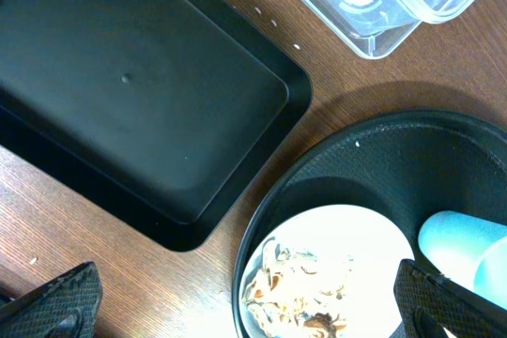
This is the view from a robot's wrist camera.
**Question:** Relative to the gripper, how far over to the left or right is the shallow black tray at (152, 99)?
**Answer:** Compared with the fingertips, the shallow black tray at (152, 99) sits off to the side by 8.7 cm to the left.

**Question:** What forward advance puts the fingertips level with the shallow black tray at (152, 99)?
**Answer:** The forward distance from the fingertips along the approach axis to the shallow black tray at (152, 99) is 20.0 cm.

